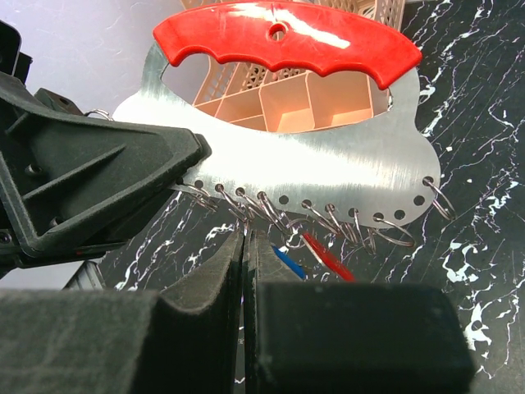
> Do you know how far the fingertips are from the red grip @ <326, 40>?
9.2 cm
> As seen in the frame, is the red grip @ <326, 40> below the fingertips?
no
